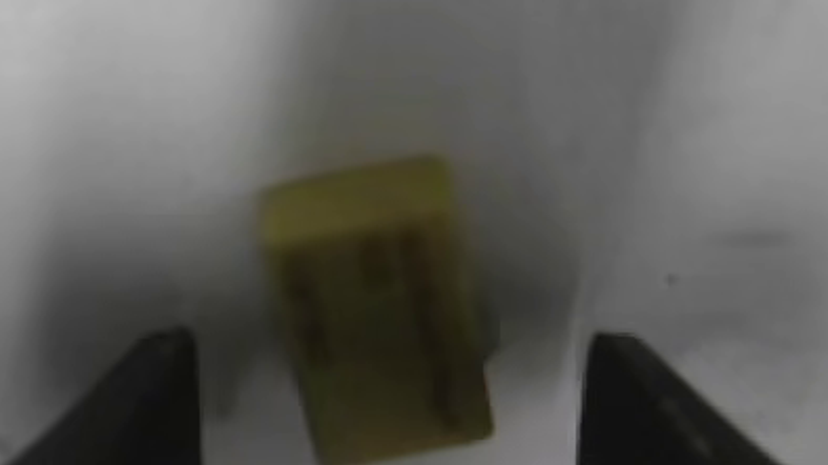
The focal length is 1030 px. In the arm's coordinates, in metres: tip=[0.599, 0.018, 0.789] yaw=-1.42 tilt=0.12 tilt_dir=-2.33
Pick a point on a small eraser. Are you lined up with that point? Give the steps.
Small eraser: pixel (379, 314)
Going straight down, the gripper lands at: (390, 436)
Offset right in the picture ≈ -0.002 m
Offset up in the picture ≈ 0.016 m
Picture right, in the arm's axes = (cos(yaw), sin(yaw)) = (cos(-1.42), sin(-1.42)) = (0.150, -0.989)
Picture up, in the arm's axes = (-sin(yaw), cos(yaw)) = (0.989, 0.150)
Move = offset right × picture right + offset up × picture up = -0.002 × (0.150, -0.989) + 0.016 × (0.989, 0.150) = (0.016, 0.004) m
Target = tip + move = (0.599, 0.018) + (0.016, 0.004) = (0.615, 0.022) m
Length of the move = √(0.016² + 0.004²) = 0.016 m
Lined up (within 0.02 m)? 0.016 < 0.02, so yes
